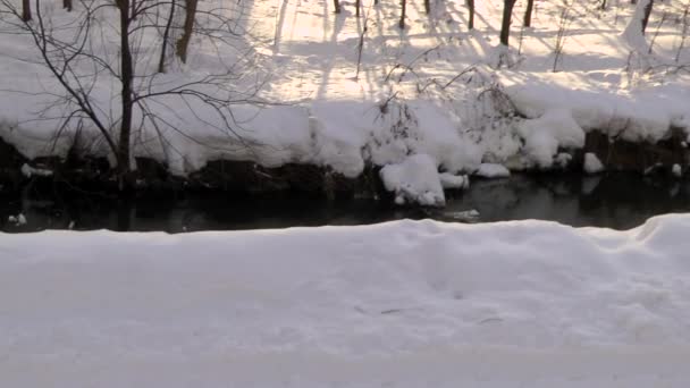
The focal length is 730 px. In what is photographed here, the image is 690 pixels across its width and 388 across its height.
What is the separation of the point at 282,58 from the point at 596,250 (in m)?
10.5

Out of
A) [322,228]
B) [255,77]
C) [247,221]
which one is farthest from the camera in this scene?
[255,77]

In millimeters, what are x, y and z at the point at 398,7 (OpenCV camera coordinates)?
(1426, -4938, 19297)

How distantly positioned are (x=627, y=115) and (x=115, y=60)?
8.90 meters

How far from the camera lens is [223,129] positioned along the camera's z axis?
10688mm

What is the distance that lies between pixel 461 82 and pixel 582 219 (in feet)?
12.4

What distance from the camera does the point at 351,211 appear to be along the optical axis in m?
10.5

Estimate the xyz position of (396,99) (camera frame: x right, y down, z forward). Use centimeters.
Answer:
(85, -155, 1195)

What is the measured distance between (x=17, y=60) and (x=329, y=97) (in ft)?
17.4

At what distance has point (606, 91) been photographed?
13.0 metres

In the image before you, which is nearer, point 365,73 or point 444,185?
point 444,185

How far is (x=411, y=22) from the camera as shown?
1805 centimetres

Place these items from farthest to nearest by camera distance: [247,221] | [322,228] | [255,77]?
[255,77], [247,221], [322,228]

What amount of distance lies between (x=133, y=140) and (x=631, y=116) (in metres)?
8.11

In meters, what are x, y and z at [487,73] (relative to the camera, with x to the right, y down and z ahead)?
(2.64, -2.24, 13.50)

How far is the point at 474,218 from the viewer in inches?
404

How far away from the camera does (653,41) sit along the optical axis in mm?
16031

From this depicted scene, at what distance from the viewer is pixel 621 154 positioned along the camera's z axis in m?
12.4

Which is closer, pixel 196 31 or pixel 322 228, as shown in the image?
pixel 322 228

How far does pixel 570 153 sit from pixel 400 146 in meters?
3.09

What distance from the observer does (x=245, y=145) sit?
1067 cm

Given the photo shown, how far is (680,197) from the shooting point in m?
11.4
